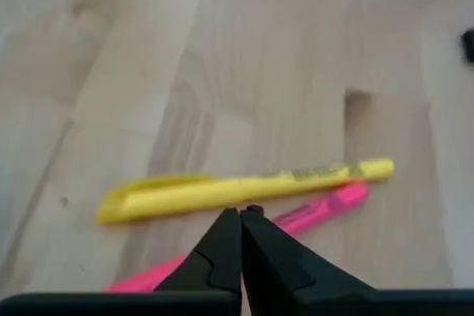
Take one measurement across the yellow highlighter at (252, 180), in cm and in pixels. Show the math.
Actual size ≈ 14.2 cm
Endpoints: (99, 206), (386, 159)
Size in the image = √((386 − 99)² + (206 − 159)²) = 291 px
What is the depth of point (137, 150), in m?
0.169
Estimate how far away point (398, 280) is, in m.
0.145
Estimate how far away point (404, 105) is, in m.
0.192
